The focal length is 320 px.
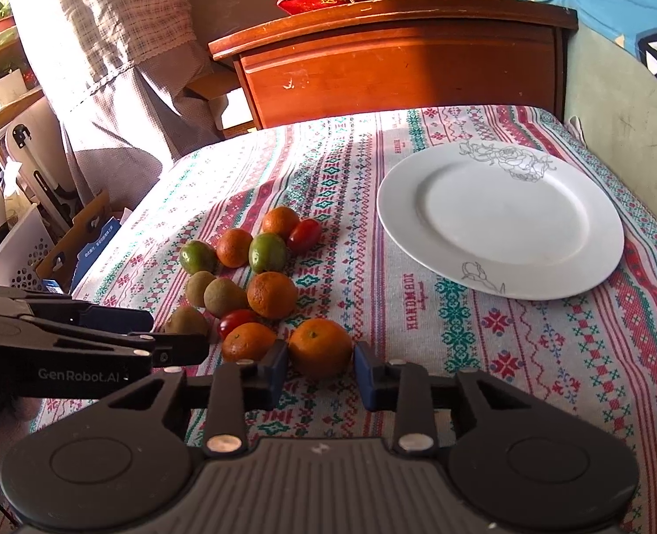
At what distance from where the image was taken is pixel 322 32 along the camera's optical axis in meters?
0.338

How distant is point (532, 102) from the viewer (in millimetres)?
340

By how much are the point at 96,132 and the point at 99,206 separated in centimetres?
15.7

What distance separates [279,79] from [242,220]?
0.237 metres

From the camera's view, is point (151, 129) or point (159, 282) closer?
point (159, 282)

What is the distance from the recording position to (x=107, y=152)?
53.1 cm

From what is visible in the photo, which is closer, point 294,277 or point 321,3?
point 294,277

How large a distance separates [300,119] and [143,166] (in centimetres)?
36.4

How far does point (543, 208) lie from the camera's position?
219mm

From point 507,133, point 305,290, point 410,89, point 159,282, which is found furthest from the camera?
point 410,89

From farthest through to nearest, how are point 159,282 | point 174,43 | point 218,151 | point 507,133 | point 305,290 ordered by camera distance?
1. point 174,43
2. point 218,151
3. point 507,133
4. point 159,282
5. point 305,290

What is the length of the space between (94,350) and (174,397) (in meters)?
0.058

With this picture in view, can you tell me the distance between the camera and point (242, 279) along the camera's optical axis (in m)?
0.241

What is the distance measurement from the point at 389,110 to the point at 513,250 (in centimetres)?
29.1

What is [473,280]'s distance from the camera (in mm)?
177

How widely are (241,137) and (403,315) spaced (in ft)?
1.215

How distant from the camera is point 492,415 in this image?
0.199 ft

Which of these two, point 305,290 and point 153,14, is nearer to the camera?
point 305,290

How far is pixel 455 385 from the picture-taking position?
0.082 m

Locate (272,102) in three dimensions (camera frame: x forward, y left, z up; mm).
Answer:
(425, 79, 237)

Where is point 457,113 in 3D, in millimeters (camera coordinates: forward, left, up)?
(366, -168, 198)

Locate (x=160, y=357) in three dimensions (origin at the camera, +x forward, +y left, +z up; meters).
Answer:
(0.140, 0.081, -0.044)

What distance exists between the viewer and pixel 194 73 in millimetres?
556
